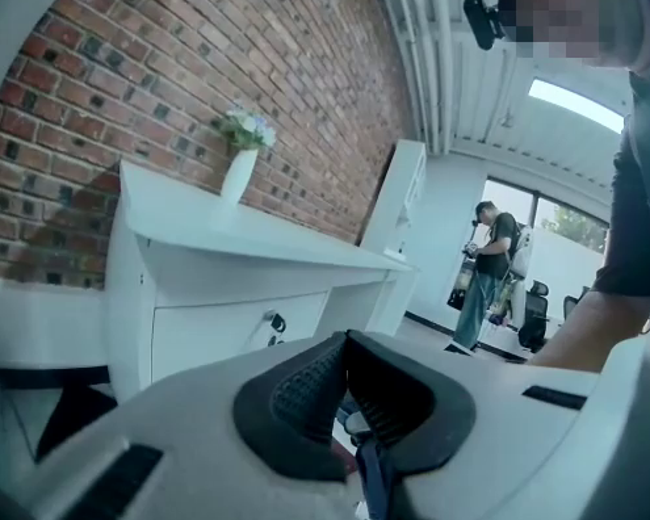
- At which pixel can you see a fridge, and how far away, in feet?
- I can't tell, because I don't see any fridge.
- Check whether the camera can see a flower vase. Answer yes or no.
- yes
